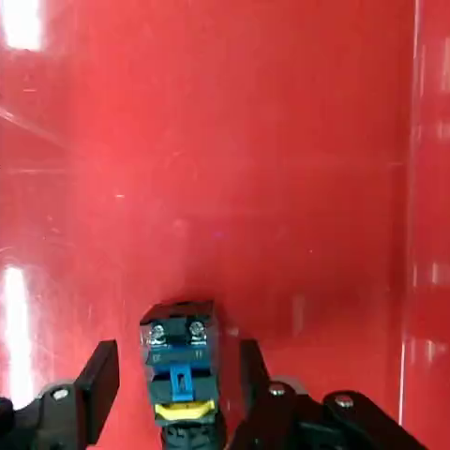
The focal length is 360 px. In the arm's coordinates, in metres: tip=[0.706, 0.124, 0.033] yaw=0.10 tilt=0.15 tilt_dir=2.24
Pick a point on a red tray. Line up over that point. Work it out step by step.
Red tray: pixel (286, 159)
Spot straight below the gripper: (181, 353)
Offset right in the picture: about 0.048 m
Offset up in the picture: about 0.086 m
Picture right, in the arm's axes = (cos(yaw), sin(yaw)) = (cos(0.10), sin(0.10)) = (0.995, 0.100)
Picture up, in the arm's axes = (-sin(yaw), cos(yaw)) = (-0.100, 0.995)
Move = offset right * picture right + offset up * picture up = 0.048 * (0.995, 0.100) + 0.086 * (-0.100, 0.995) = (0.039, 0.090) m
New position = tip + move = (0.706, 0.124) + (0.039, 0.090) = (0.745, 0.214) m
Distance to move = sqrt(0.039^2 + 0.090^2) = 0.098 m
Lined up before the move (within 0.02 m)? 0.098 >= 0.02, so no
